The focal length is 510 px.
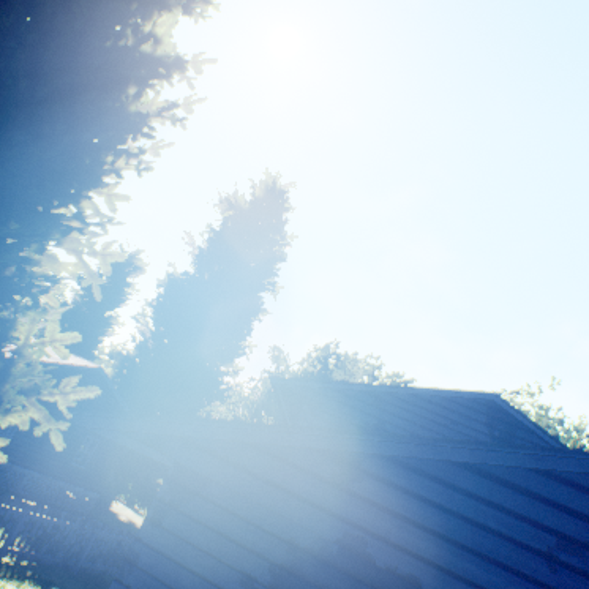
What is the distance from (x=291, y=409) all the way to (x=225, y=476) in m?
13.8

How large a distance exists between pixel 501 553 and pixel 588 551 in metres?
0.87

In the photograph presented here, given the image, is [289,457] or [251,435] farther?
[289,457]

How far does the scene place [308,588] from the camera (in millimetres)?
5580

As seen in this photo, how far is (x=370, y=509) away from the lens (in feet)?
19.3

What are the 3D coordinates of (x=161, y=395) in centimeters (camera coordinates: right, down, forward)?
(-783, 585, 2897)

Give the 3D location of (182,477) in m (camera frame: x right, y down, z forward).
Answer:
(-1.39, 2.21, 6.09)

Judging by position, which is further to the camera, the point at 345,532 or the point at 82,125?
the point at 82,125

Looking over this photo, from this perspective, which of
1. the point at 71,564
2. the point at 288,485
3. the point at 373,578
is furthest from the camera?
the point at 71,564

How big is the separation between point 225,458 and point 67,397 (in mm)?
2314

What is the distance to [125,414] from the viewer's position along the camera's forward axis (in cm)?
582

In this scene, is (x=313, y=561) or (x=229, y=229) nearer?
(x=313, y=561)

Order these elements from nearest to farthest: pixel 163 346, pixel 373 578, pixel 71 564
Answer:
pixel 373 578, pixel 71 564, pixel 163 346

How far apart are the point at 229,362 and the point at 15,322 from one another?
1190 inches

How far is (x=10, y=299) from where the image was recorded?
259 inches

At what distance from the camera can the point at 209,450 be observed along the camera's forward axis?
6210mm

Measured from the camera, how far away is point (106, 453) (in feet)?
89.0

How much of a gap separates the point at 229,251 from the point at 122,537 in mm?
20882

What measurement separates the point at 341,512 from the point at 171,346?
28.7 m

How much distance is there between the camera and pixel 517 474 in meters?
5.99

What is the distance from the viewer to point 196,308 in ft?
106

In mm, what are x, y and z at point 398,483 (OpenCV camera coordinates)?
(1153, 2160, 5984)

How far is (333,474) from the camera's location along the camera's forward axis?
238 inches
